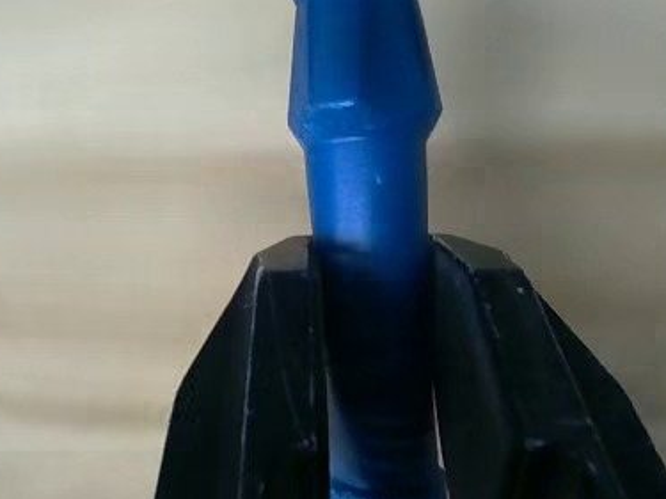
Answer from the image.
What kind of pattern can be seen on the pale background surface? It has soft, blurry horizontal bands of light and darker tan.
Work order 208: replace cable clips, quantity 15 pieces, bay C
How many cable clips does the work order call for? The work order calls for 15 pieces.
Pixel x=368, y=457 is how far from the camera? about 9.5 cm
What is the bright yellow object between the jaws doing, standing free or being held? It's blue, not yellow, and appears held.
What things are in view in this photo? A blue rod-like object, two black gripper jaws and a pale banded surface are in view.
